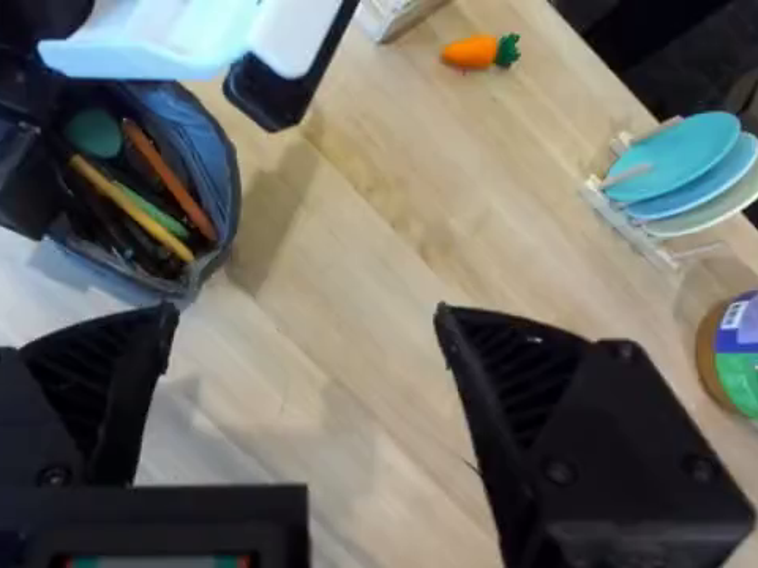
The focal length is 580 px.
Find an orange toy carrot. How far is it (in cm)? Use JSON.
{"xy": [480, 52], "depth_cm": 55.3}
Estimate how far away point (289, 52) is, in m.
0.189
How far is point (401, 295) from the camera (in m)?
0.507
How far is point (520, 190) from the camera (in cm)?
56.3
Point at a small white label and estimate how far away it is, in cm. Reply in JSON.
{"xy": [733, 313], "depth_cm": 54.8}
